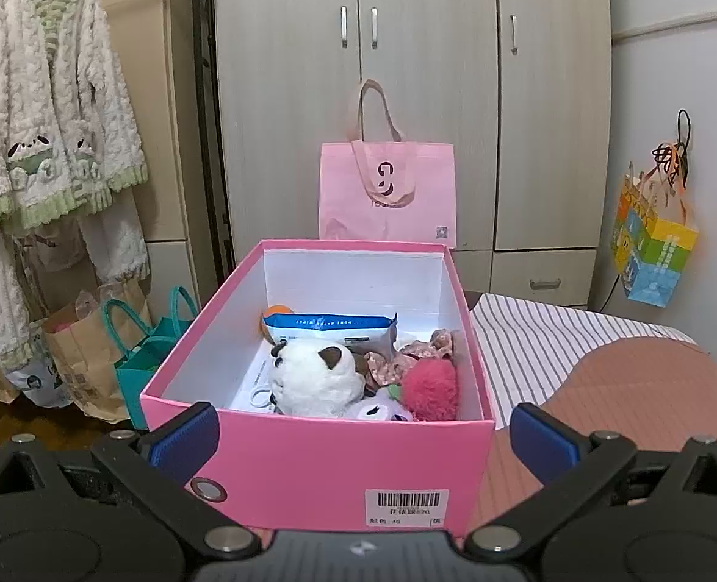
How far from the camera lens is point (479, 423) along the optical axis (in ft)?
0.740

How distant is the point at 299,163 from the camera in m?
1.100

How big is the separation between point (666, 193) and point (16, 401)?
6.956ft

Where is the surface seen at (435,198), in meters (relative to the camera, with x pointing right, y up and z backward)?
(0.175, 0.211, -1.021)

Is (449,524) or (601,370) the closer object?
(449,524)

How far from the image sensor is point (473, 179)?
1139 mm

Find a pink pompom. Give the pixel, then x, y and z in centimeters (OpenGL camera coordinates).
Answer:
[431,391], at (5.6, -7.7, -34.2)

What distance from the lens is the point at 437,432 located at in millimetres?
229

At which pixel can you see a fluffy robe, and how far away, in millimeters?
(38, 126), 759 millimeters

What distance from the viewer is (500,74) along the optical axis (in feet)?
3.368

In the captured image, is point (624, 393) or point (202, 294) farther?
point (202, 294)

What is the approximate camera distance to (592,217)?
3.925 feet

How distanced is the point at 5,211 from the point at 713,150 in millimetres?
1424

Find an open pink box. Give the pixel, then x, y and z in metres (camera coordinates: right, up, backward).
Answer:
[318, 467], at (-0.023, -0.101, -0.246)

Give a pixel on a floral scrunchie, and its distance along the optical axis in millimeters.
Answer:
(431, 345), 416 millimeters

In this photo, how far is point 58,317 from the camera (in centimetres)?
108.8

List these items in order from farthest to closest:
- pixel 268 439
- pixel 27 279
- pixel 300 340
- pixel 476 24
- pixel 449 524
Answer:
1. pixel 27 279
2. pixel 476 24
3. pixel 300 340
4. pixel 449 524
5. pixel 268 439

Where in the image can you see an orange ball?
(277,310)

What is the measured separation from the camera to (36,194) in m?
0.787

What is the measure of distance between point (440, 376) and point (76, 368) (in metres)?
1.041

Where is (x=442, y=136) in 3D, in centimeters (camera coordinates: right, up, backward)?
(21.0, 38.9, -108.8)

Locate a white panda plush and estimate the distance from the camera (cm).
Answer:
(315,379), 35.0 cm

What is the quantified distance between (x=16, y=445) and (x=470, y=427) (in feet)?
0.675
